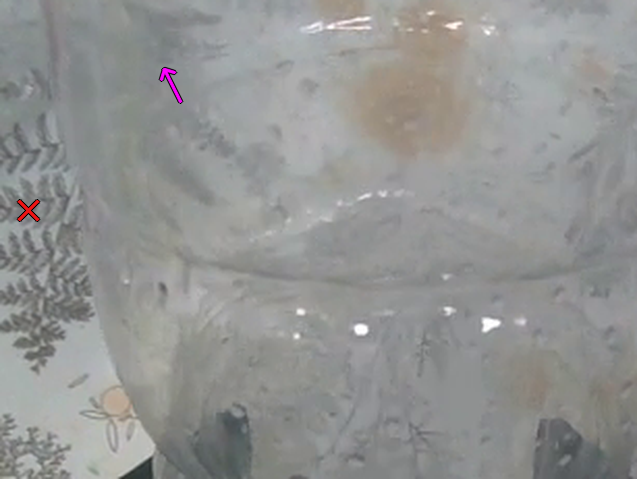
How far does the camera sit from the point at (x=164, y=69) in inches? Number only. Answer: 12.6
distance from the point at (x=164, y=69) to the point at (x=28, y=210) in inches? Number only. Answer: 2.9
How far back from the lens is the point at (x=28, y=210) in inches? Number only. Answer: 11.6
